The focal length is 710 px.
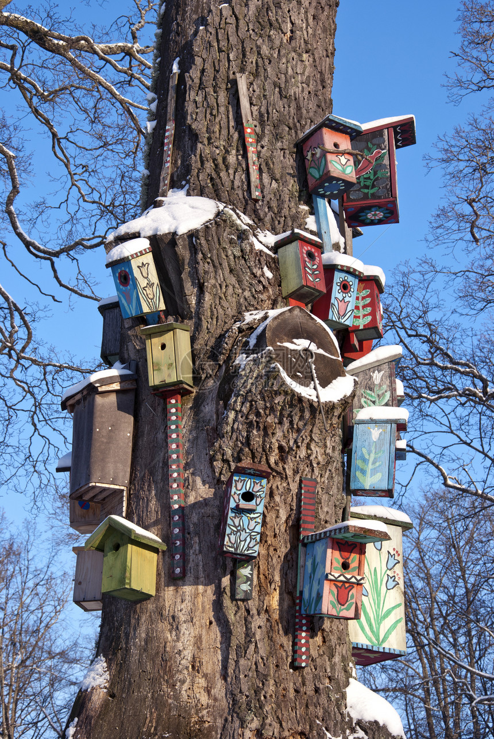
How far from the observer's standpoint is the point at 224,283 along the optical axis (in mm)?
2994

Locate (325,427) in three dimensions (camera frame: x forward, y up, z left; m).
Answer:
(2.79, -0.23, -0.31)

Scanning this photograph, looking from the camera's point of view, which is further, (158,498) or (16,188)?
(16,188)

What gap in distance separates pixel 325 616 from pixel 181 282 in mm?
1466

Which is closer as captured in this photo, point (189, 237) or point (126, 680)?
point (126, 680)

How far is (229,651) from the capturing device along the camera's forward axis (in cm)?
244

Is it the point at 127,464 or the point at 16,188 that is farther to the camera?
the point at 16,188

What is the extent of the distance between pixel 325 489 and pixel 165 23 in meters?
2.76

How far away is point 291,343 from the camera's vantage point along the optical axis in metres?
2.75

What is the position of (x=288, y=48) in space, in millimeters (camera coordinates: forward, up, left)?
(3551, 1608, -209)

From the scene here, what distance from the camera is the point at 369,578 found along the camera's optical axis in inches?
128

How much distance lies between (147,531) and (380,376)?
60.8 inches

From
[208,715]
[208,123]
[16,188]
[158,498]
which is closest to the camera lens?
[208,715]

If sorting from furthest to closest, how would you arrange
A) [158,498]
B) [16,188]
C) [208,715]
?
[16,188] → [158,498] → [208,715]

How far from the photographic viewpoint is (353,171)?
3.51 m

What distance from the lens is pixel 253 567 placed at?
255cm

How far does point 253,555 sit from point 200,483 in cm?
35

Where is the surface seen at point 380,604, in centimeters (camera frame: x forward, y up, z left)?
(322, -107, -61)

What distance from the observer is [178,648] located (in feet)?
8.05

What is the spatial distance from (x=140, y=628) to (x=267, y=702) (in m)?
0.52

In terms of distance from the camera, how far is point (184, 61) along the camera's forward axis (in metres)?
3.56

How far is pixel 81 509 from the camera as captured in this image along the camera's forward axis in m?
3.71

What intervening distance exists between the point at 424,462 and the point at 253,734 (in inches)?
273
